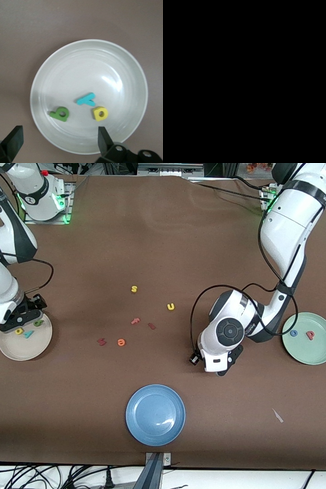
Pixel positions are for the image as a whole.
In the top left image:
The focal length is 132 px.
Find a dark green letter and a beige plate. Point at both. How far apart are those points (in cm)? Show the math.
Dark green letter: at (60, 114), depth ≈ 23.9 cm
Beige plate: at (73, 75), depth ≈ 22.9 cm
Gap across the image ≈ 7.4 cm
Depth gap = 23.9 - 22.9 = 1.0 cm
Total distance = √(gap across the image² + depth gap²) = √(7.4² + 1.0²) = 7.5 cm
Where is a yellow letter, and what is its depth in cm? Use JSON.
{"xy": [99, 113], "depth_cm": 24.5}
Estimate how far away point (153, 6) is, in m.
0.228
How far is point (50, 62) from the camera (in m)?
0.205
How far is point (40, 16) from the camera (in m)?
0.214
